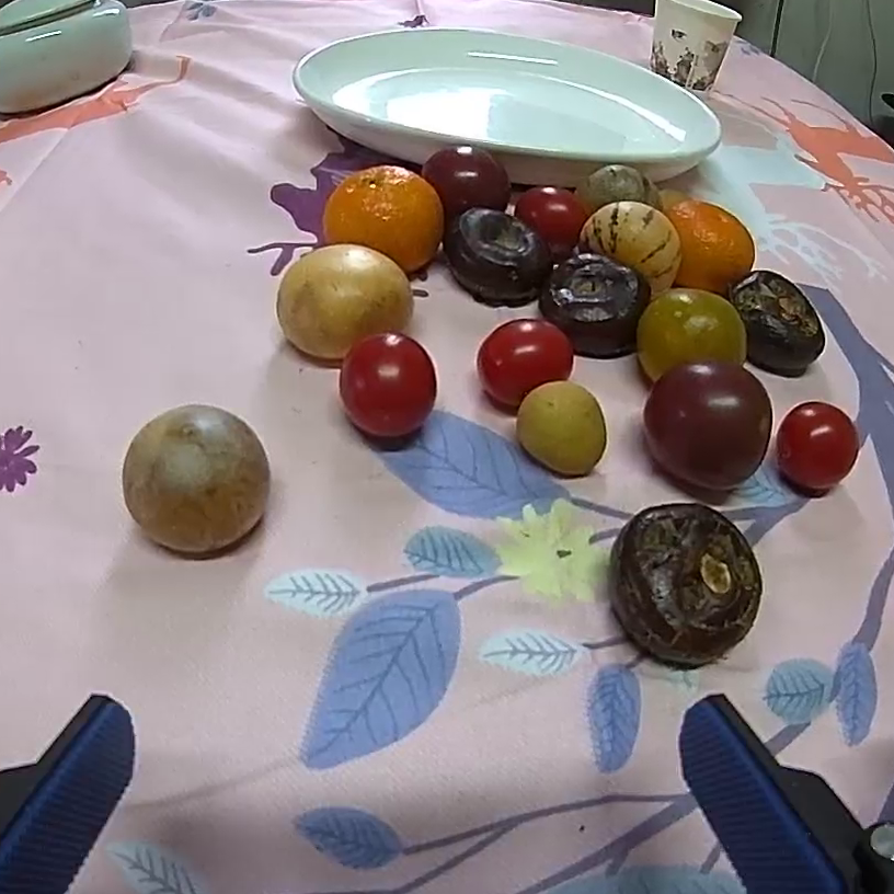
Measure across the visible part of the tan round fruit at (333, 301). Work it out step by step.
Actual size ≈ 4.5 cm
Endpoints: (280, 326), (402, 270)
Size in pixels = √((402 - 280)² + (326 - 270)²) = 134 px
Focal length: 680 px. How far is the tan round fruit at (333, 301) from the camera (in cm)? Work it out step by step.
Distance from the camera = focal length · actual size / size in pixels = 680 · 4.5 / 134 = 22.8 cm
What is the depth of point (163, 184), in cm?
30.2
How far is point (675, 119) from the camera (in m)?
0.36
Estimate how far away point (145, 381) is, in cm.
21.9
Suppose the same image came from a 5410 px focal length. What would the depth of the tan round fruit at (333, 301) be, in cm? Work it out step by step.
Distance from the camera = focal length · actual size / size in pixels = 5410 · 4.5 / 134 = 181.7 cm
